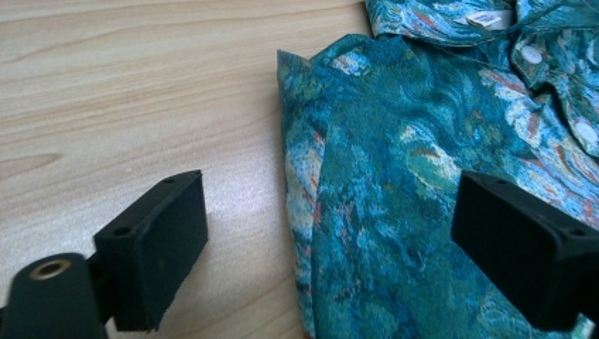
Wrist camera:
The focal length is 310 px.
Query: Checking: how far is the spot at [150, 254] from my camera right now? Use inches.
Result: About 2.5 in
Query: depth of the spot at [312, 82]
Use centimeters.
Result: About 11.3 cm
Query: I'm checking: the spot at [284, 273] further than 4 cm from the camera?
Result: Yes
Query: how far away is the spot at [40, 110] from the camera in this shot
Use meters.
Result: About 0.112 m
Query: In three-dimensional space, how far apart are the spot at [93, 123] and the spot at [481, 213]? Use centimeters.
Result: About 13.2 cm
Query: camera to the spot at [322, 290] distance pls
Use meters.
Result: About 0.090 m
